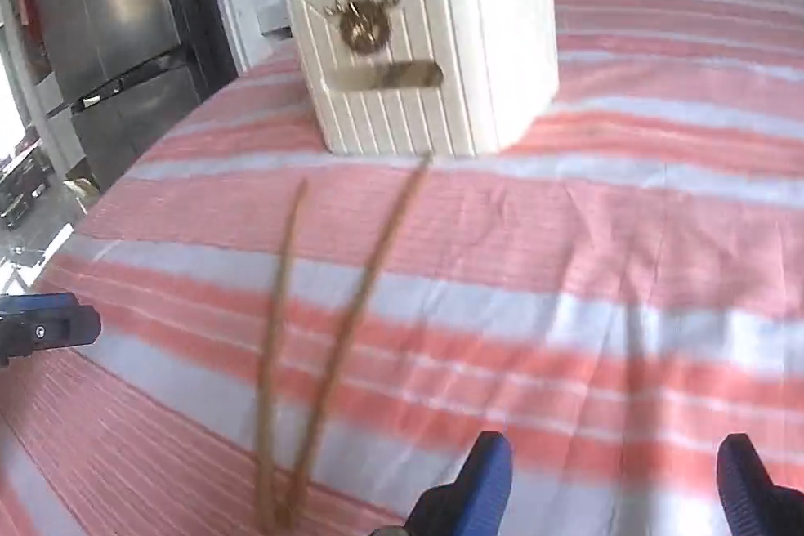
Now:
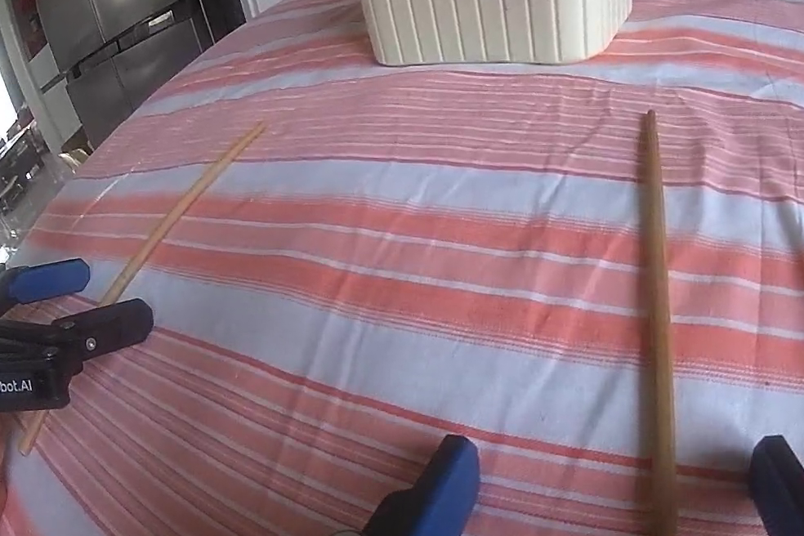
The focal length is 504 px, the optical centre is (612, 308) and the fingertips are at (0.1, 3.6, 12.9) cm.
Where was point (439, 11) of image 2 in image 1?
[371, 109]
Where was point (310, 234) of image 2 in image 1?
[255, 325]
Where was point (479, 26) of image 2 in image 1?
[404, 124]
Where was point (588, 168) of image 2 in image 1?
[470, 274]
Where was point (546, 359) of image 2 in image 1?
[403, 448]
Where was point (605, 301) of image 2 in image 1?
[455, 402]
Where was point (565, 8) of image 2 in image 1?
[473, 109]
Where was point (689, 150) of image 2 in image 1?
[561, 253]
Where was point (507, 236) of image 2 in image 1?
[394, 339]
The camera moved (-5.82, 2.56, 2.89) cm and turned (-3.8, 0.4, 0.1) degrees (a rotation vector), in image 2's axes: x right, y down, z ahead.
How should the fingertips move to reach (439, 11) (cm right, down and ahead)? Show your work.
In image 1: (371, 109)
Lens distortion: too large to triangulate
Depth ≈ 24.2 cm
Right of the camera ≈ -10.0 cm
Down from the camera ≈ -17.2 cm
Offset = (right, down, depth) - fingertips = (-10.0, -17.2, 24.2) - (0.1, 3.6, 12.9) = (-10.1, -20.8, 11.3) cm
If I closed now, would that point be between the fingertips? no
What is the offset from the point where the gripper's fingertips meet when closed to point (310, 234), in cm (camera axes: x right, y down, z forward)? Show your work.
In image 1: (255, 325)
Lens distortion: too large to triangulate
Depth ≈ 17.5 cm
Right of the camera ≈ -12.1 cm
Down from the camera ≈ -3.0 cm
Offset = (right, down, depth) - fingertips = (-12.1, -3.0, 17.5) - (0.1, 3.6, 12.9) = (-12.2, -6.6, 4.6) cm
If I closed now, would that point be between the fingertips? no
